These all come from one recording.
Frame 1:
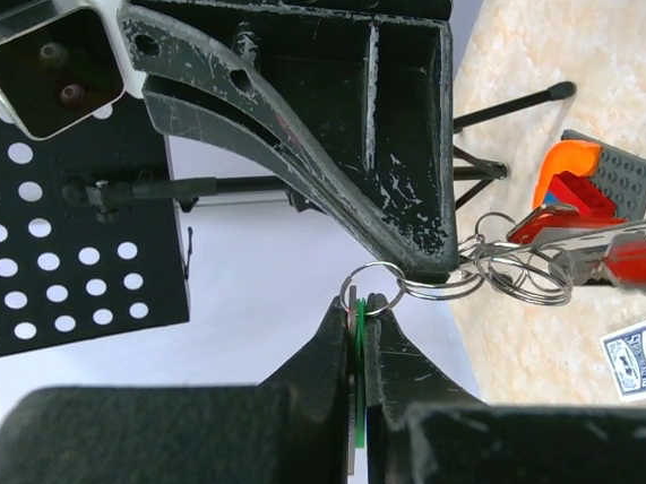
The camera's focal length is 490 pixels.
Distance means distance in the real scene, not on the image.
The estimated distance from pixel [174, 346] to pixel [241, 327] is 4 in.
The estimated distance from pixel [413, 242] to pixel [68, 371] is 32 in.
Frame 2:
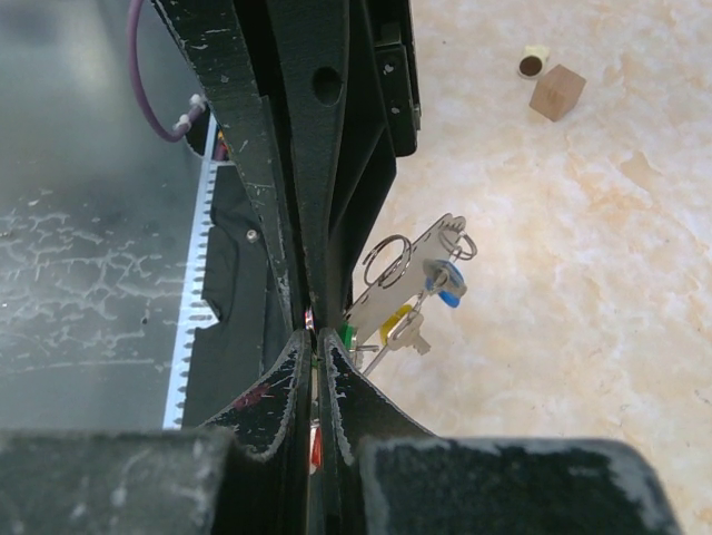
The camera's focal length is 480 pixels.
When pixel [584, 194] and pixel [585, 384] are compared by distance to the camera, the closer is pixel [585, 384].
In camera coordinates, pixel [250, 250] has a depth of 15 in.
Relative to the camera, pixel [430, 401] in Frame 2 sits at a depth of 13 in.
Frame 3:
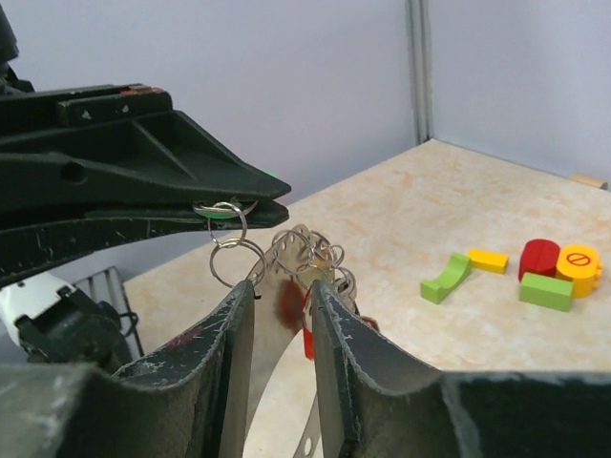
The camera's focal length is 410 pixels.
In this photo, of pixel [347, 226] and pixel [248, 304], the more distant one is pixel [347, 226].
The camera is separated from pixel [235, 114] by 29 in.
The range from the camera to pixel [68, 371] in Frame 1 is 31 in.
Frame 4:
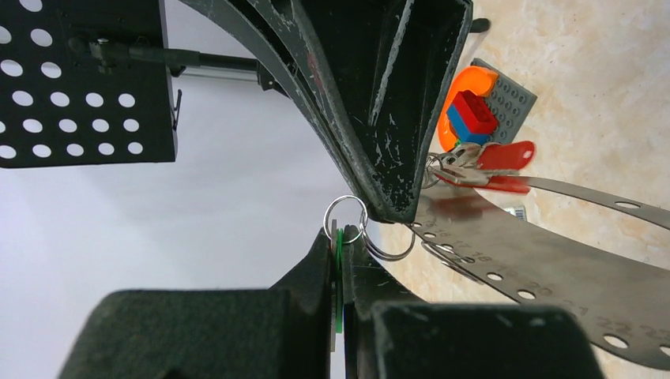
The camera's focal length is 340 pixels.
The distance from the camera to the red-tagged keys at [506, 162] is 17 in.
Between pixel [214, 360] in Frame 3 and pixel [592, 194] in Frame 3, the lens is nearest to pixel [214, 360] in Frame 3.
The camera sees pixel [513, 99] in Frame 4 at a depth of 16 in.
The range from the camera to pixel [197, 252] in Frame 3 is 29 in.
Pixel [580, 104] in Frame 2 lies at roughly 18 in from the camera.
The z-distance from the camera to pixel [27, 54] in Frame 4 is 18 in.
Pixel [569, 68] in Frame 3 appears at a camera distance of 25 in.
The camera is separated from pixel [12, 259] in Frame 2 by 15 in.
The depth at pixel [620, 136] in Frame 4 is 12 in.
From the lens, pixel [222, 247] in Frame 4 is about 29 in away.
